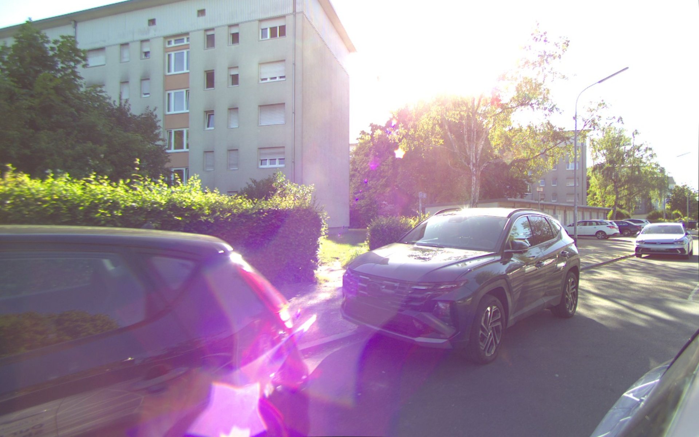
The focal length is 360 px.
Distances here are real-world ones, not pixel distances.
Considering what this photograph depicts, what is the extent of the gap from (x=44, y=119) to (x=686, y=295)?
51.5 ft

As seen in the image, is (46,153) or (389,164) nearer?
(46,153)

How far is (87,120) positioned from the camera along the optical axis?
9.88 metres

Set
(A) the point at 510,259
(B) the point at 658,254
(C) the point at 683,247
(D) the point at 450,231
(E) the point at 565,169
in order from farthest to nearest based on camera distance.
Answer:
(E) the point at 565,169, (B) the point at 658,254, (C) the point at 683,247, (D) the point at 450,231, (A) the point at 510,259

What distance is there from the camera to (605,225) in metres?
28.0

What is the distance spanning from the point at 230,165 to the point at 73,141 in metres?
14.3

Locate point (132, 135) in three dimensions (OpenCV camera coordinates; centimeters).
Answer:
(-600, -213, 1021)

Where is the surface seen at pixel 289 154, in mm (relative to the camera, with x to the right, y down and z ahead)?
(-3406, -3598, 22418)

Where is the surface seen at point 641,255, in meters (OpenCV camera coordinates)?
(12.34, 1.65, 15.02)

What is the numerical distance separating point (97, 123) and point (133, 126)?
4.68ft

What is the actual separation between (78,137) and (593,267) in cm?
1573

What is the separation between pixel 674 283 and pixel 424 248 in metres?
7.75

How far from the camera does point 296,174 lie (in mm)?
22257

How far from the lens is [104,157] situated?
9.90 meters

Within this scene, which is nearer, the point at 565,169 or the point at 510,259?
the point at 510,259

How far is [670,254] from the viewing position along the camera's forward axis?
15.8 metres

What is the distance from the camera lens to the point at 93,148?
10.0 metres

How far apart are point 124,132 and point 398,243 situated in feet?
34.0

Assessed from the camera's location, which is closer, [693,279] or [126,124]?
[693,279]

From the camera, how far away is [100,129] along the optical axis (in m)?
10.0

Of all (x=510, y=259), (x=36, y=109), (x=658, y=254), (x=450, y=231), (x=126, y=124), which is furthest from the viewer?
(x=658, y=254)

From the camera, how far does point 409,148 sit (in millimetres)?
27719

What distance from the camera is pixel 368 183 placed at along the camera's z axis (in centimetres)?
4108
